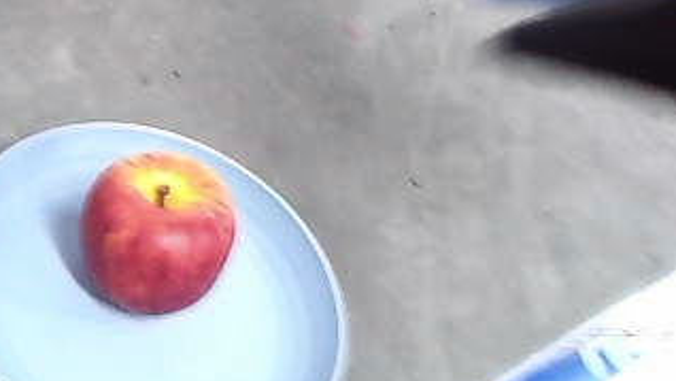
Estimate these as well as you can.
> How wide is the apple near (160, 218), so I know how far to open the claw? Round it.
0.07 meters
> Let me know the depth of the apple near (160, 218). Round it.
0.44 meters
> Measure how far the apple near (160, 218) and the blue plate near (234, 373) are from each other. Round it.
0.09 meters
